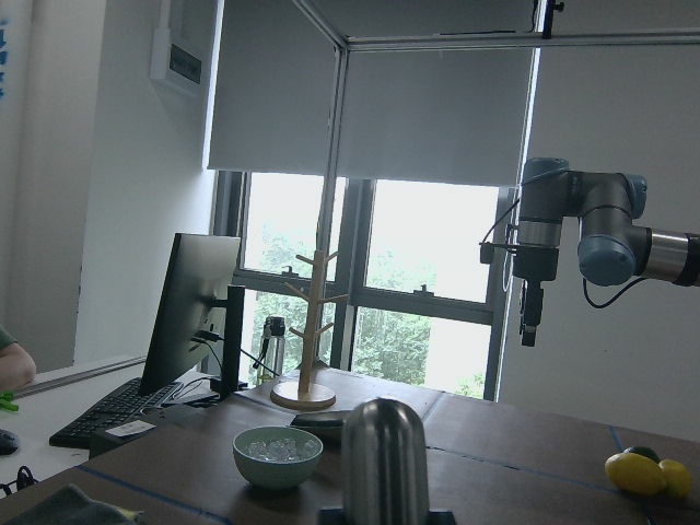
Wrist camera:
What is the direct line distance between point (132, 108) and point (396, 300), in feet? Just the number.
5.7
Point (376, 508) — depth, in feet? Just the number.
0.5
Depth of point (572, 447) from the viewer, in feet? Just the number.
3.4
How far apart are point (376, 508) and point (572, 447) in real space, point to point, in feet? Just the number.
3.4
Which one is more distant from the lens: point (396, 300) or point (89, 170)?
point (396, 300)
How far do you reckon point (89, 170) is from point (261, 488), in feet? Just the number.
6.4
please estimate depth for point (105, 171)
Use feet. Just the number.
7.7
